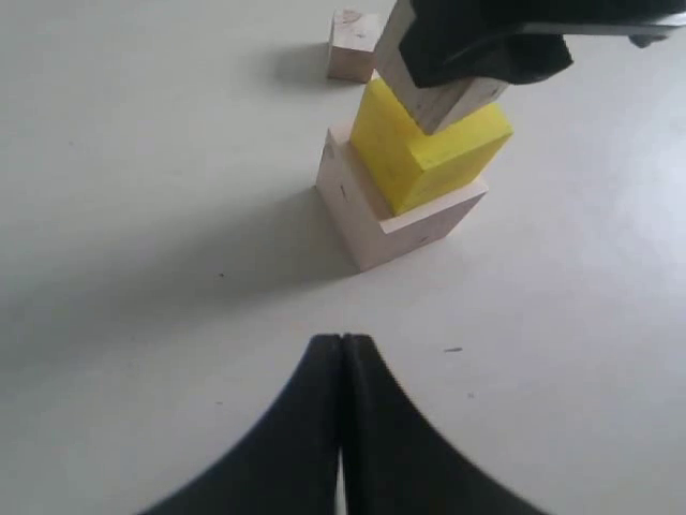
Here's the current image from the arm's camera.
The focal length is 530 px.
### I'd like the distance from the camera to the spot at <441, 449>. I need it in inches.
Approximately 2.9 inches

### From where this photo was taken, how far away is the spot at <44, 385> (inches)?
Approximately 12.8 inches

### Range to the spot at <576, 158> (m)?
Approximately 0.457 metres

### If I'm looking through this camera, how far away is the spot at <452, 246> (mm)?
Approximately 407 millimetres

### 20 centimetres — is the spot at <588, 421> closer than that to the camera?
No

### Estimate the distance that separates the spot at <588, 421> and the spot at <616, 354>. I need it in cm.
Approximately 5.6 centimetres

